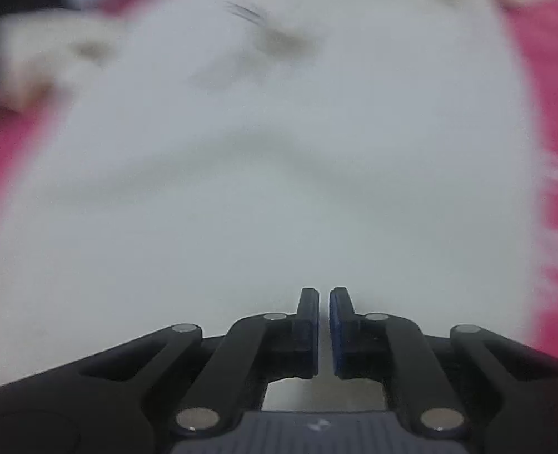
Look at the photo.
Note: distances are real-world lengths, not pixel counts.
The straight-line distance between point [108, 191] and point [107, 89] is 16 cm.
From the viewpoint of this photo, point [107, 89] is 37 cm away.
From the camera, point [438, 77] is more distant than point [144, 390] by 15 cm.
From the lens, point [93, 85] is about 39 cm away.
The distance separating point [438, 77] and point [107, 253] is roughly 22 cm.
